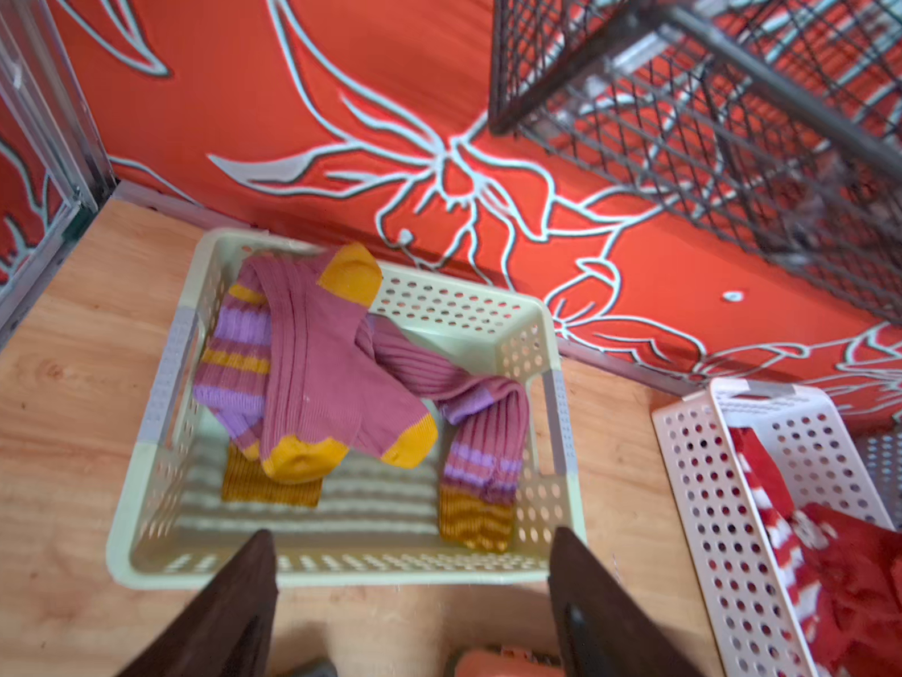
Does the perforated pale green basket @ column 329, row 573 appear on the left or right relative to the tool tip?
left
how far is the hand from the mauve socks @ column 324, row 366 at the finger tips
A rough figure will do.
188 millimeters
vertical offset, wrist-cam image, gripper line to the perforated pale green basket @ column 329, row 573
A rough figure will do.
126 millimeters down
